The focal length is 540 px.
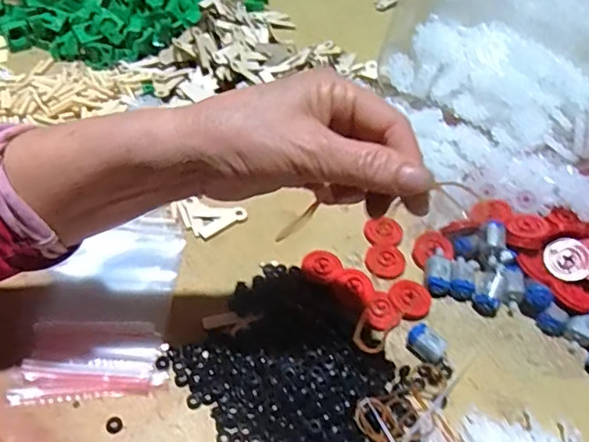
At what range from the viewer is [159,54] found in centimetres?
56.6

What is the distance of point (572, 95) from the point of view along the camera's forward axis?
477mm

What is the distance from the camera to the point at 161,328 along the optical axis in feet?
1.245

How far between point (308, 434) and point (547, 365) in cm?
19.0

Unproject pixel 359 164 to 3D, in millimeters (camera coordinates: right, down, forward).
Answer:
(30, -26, 254)

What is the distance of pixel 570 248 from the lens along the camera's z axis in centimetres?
43.1

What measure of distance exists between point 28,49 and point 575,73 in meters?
0.547

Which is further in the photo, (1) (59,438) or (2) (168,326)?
(2) (168,326)

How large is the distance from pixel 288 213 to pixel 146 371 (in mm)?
175

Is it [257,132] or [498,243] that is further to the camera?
[498,243]

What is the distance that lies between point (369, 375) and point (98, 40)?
17.25 inches

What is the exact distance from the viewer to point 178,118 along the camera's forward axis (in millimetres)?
254

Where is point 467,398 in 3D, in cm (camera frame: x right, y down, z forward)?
(11.9, 12.2, 37.5)

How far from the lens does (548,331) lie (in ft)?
1.363

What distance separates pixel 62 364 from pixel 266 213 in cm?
19.8

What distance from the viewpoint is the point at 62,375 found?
13.66 inches

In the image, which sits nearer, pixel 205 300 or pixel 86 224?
pixel 86 224

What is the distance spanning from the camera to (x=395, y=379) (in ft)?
1.225

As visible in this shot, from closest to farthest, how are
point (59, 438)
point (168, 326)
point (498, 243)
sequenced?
point (59, 438) < point (168, 326) < point (498, 243)

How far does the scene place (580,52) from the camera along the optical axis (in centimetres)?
50.5

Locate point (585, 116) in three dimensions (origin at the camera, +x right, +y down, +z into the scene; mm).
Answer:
(252, -90, 476)

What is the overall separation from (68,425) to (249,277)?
160 mm

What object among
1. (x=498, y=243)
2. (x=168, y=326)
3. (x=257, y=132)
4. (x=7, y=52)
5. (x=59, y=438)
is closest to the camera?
(x=257, y=132)
